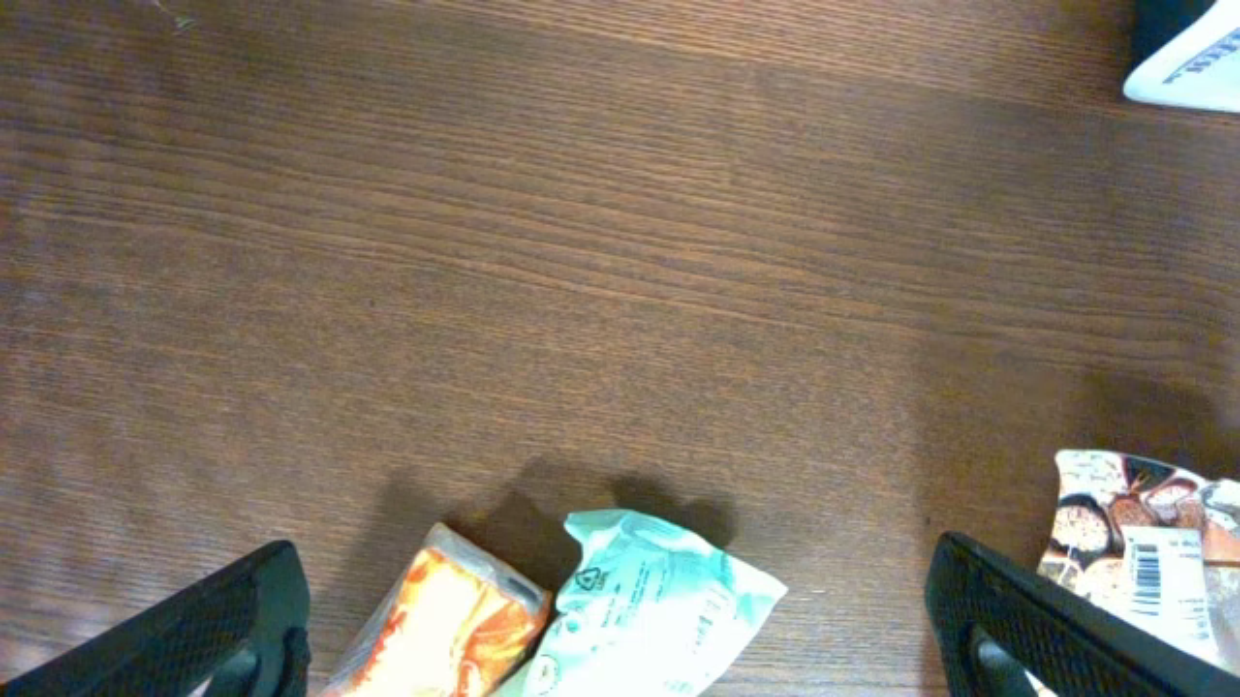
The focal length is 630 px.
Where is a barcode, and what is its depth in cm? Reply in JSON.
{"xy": [1147, 570], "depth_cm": 23.3}
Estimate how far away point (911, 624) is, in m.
0.24
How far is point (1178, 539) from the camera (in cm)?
23.6
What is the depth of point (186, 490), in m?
0.24
